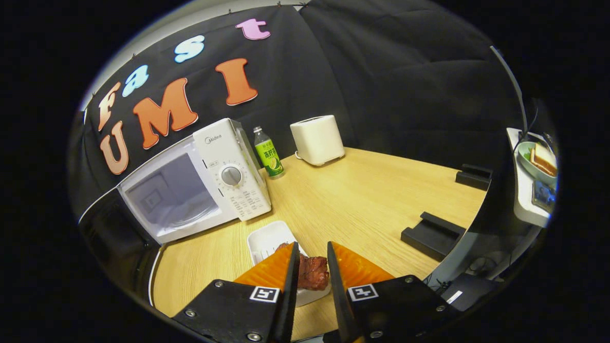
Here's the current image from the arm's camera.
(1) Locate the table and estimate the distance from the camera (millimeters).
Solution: column 370, row 198, 294 millimetres
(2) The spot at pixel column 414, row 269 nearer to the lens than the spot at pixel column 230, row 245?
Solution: yes
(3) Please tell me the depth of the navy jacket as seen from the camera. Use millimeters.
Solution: I can't see the navy jacket here.
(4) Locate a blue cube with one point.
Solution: No blue cube in view, so I can't say.
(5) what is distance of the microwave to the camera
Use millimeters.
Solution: 523 millimetres from the camera.
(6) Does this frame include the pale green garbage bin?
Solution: no
